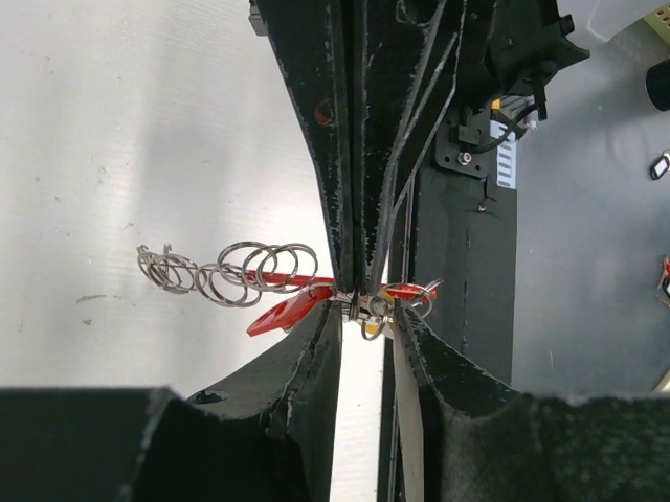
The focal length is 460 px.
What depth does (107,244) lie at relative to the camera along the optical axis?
331 mm

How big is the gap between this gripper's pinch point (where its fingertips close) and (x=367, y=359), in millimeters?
264

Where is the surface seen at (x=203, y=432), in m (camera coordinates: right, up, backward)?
(-0.012, -0.016, -0.041)

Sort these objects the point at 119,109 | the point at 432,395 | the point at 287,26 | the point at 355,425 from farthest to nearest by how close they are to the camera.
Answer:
the point at 355,425, the point at 119,109, the point at 287,26, the point at 432,395

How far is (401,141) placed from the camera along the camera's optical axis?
0.112 m

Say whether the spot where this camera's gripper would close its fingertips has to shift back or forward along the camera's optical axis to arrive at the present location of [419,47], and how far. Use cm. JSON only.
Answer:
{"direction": "back", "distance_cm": 5.1}

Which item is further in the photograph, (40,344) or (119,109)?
(119,109)

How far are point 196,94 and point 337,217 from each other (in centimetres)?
28.9

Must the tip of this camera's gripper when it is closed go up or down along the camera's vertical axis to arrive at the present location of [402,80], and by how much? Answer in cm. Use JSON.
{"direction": "up", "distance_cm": 5.8}

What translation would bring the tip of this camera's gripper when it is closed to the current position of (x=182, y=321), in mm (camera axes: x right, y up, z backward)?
(-122, -33, -196)

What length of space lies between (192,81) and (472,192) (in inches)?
11.24

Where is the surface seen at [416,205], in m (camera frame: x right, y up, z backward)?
(0.080, 0.045, -0.442)

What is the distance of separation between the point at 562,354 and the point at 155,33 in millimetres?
509

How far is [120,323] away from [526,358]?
391 mm

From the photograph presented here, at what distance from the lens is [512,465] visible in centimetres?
3.6

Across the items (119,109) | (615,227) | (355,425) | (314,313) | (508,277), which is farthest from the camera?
(615,227)

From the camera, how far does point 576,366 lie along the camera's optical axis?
1.661 feet

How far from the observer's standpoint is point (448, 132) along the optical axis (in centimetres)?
45.6

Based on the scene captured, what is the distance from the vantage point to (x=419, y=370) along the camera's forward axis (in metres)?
0.086

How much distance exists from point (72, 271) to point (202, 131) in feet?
0.453

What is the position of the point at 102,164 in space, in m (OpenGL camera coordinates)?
(-0.164, 0.061, -0.335)

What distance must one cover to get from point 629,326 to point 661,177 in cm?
23.1

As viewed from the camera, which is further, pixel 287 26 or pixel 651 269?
pixel 651 269

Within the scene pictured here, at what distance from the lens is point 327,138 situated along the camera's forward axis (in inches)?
4.45

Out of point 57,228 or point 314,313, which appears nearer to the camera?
point 314,313

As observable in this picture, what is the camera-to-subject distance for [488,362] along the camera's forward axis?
45.4 centimetres

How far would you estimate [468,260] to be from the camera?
457mm
